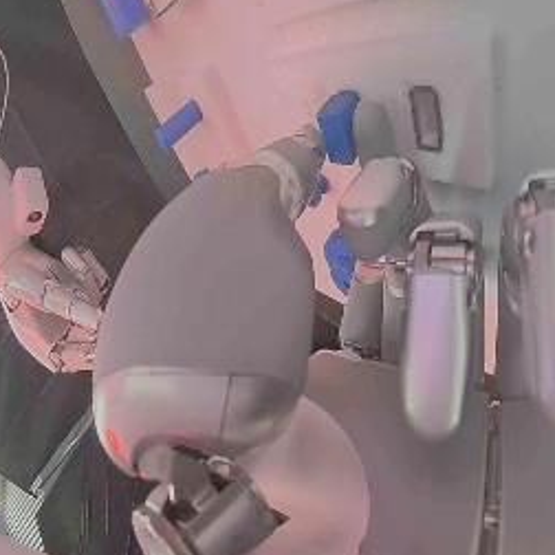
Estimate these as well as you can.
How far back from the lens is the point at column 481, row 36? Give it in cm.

6.2 cm

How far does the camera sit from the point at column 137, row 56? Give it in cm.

29.5 cm

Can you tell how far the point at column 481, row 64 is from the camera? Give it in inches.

2.6 in

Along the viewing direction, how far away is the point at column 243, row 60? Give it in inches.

6.2 in

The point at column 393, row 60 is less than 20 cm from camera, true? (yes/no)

yes

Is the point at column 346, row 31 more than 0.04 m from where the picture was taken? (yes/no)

yes

